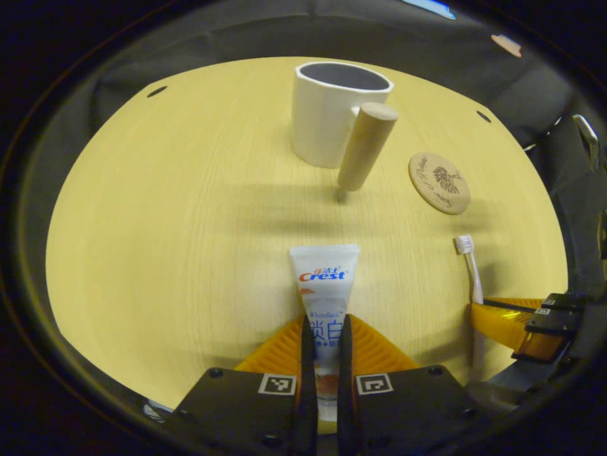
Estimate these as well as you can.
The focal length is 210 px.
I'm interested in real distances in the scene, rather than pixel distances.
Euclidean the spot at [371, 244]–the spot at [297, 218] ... 7.2 centimeters
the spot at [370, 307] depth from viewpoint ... 15.7 centimeters
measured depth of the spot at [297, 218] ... 18.4 centimeters
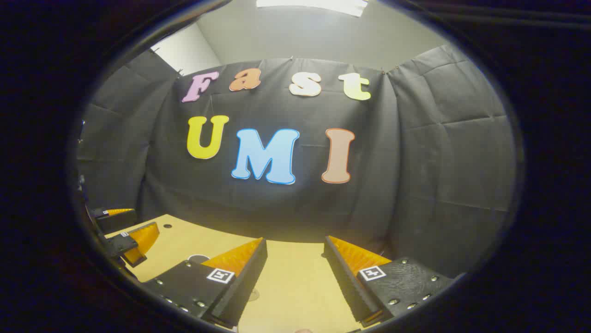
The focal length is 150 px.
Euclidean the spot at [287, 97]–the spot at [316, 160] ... 46.9 centimeters
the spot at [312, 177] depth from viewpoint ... 73.0 centimeters
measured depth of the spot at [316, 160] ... 73.8 centimeters
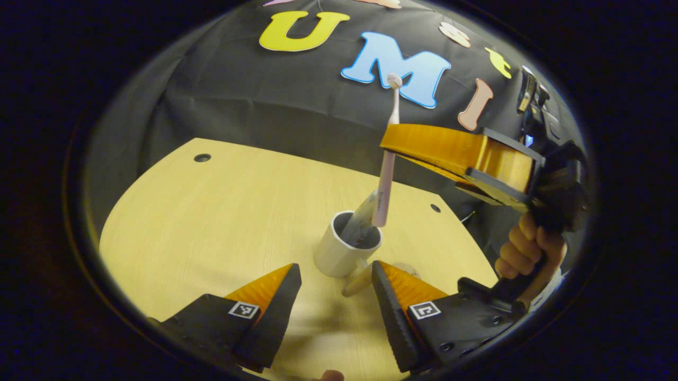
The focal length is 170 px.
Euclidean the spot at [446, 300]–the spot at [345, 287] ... 23.1 centimeters
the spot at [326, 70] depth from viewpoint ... 39.4 centimeters
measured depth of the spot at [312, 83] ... 42.5 centimeters
